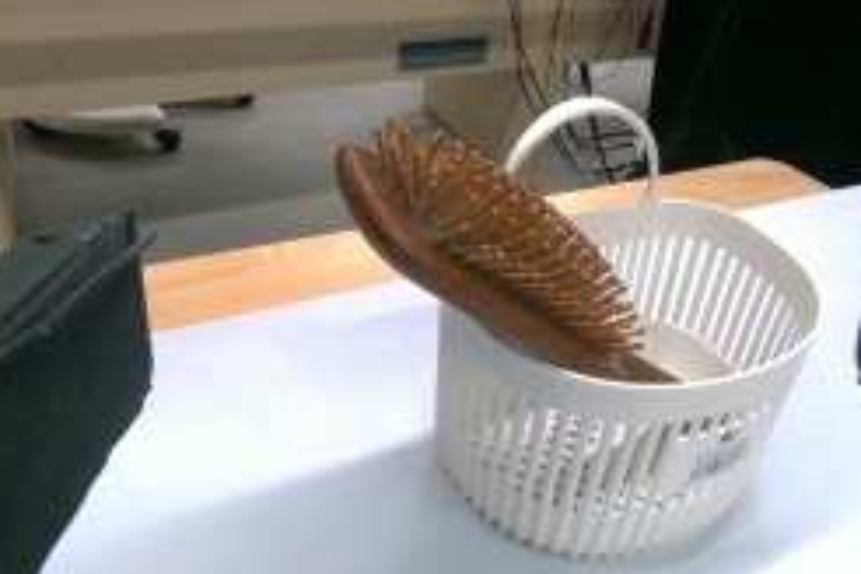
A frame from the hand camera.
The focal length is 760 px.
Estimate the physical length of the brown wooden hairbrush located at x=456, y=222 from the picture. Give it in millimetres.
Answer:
I'd say 128 mm.
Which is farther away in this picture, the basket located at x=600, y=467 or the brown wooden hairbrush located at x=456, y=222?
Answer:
Probably the basket.
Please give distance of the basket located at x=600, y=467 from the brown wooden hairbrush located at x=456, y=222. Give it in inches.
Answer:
About 4.5 in apart.
